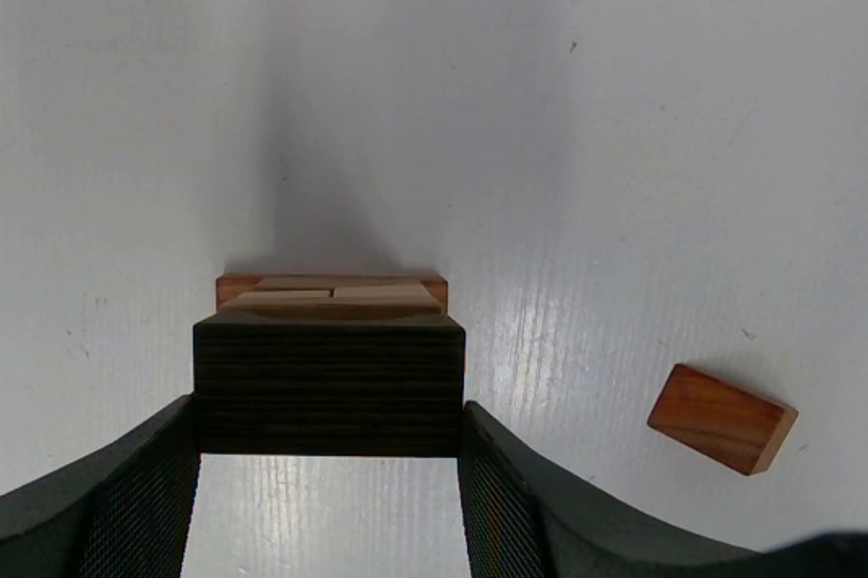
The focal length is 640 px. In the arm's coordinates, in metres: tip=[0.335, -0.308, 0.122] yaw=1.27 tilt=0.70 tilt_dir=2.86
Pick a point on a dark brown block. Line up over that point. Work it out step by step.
Dark brown block: at (283, 385)
Where the gripper would land: (329, 412)
Gap right in the image ~ -0.010 m
Gap up in the image ~ 0.008 m
Image right, in the arm's axes = (cos(yaw), sin(yaw)) = (cos(1.27), sin(1.27)) = (0.296, 0.955)
Image up, in the arm's axes = (-sin(yaw), cos(yaw)) = (-0.955, 0.296)
Move = gap right * image right + gap up * image up = -0.010 * (0.296, 0.955) + 0.008 * (-0.955, 0.296) = (-0.011, -0.007) m
Target = tip + move = (0.335, -0.308) + (-0.011, -0.007) = (0.324, -0.315) m
Distance to move = sqrt((-0.011)**2 + (-0.007)**2) = 0.013 m
Lined up already (within 0.02 m)? 0.013 < 0.02, so yes
